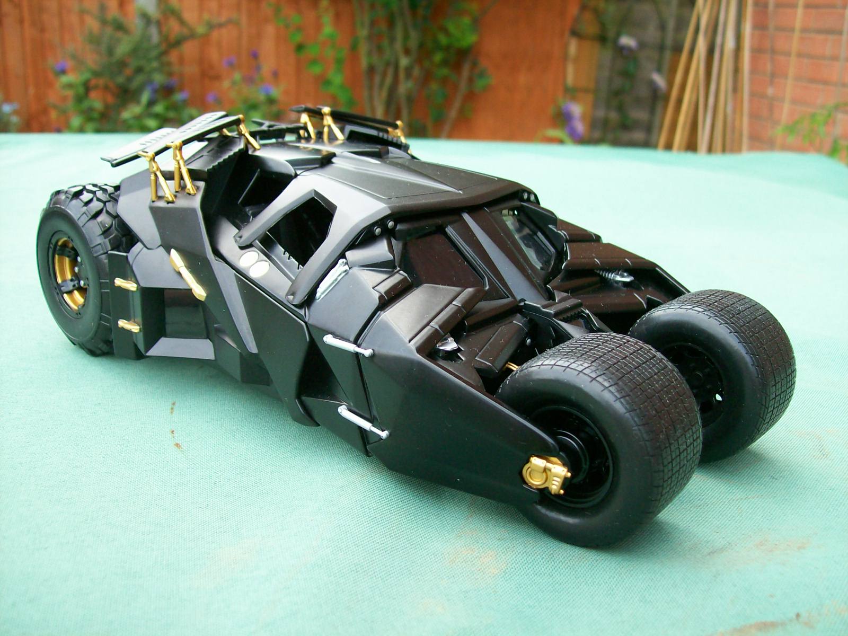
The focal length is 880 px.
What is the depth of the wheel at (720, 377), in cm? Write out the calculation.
Endpoints: (682, 295), (761, 436)
Real span ≈ 5.2 cm
Span in pixels = √((761 - 682)² + (436 - 295)²) = 162 px
Depth = focal length × real span / span in pixels = 880 × 5.2 / 162 = 28.2 cm
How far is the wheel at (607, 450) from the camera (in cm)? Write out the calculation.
Endpoints: (599, 333), (599, 548)
Real span ≈ 5.8 cm
Span in pixels = 548 - 333 = 215 px
Depth = focal length × real span / span in pixels = 880 × 5.8 / 215 = 23.7 cm
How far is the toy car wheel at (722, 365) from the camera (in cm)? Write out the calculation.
Endpoints: (682, 294), (762, 436)
Real span ≈ 5.2 cm
Span in pixels = √((762 - 682)² + (436 - 294)²) = 163 px
Depth = focal length × real span / span in pixels = 880 × 5.2 / 163 = 28.1 cm
